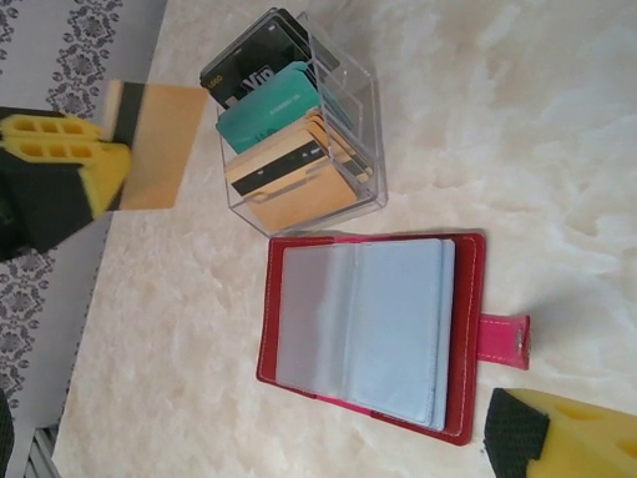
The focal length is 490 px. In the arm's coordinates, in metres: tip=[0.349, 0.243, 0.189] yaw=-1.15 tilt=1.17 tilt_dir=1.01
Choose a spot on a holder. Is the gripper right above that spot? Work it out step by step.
Holder: pixel (367, 130)
Spot straight below the gripper: (604, 427)
Error right in the picture ~ -0.082 m
Error up in the picture ~ 0.179 m
Picture right, in the arm's axes = (cos(yaw), sin(yaw)) = (cos(-1.15), sin(-1.15)) = (0.408, -0.913)
Picture up, in the arm's axes = (-sin(yaw), cos(yaw)) = (0.913, 0.408)
Move = error right * picture right + error up * picture up = -0.082 * (0.408, -0.913) + 0.179 * (0.913, 0.408) = (0.130, 0.148) m
New position = tip + move = (0.349, 0.243) + (0.130, 0.148) = (0.479, 0.391) m
Distance to move = sqrt(0.130**2 + 0.148**2) = 0.197 m
Lined up (within 0.02 m)? 0.197 >= 0.02, so no
